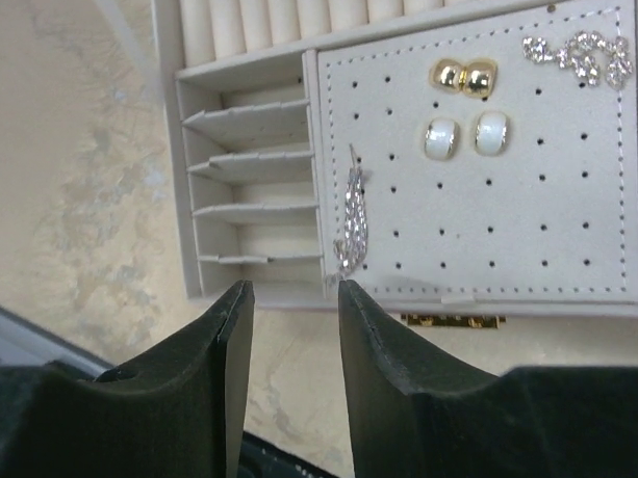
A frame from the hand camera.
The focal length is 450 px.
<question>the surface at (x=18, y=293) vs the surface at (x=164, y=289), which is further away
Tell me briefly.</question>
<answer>the surface at (x=18, y=293)</answer>
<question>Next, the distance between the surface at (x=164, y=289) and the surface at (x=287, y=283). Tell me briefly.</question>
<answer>Straight line: 0.14 m.</answer>
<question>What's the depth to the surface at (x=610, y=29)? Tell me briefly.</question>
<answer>0.14 m from the camera.</answer>
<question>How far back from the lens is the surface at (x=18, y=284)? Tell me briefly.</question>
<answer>Maybe 0.36 m.</answer>
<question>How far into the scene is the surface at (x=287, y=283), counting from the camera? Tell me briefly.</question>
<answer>The camera is 0.20 m from the surface at (x=287, y=283).</answer>
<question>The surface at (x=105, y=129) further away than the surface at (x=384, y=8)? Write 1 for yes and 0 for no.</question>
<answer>1</answer>
